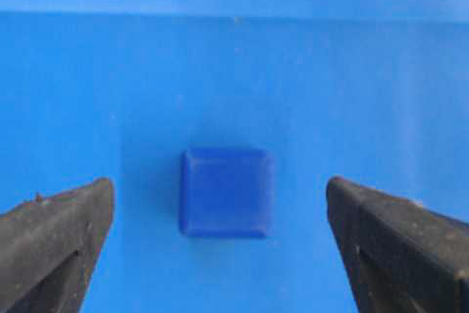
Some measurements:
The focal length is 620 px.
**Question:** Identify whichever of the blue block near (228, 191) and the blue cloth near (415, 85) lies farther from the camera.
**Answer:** The blue cloth

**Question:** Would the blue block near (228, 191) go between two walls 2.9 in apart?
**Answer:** Yes

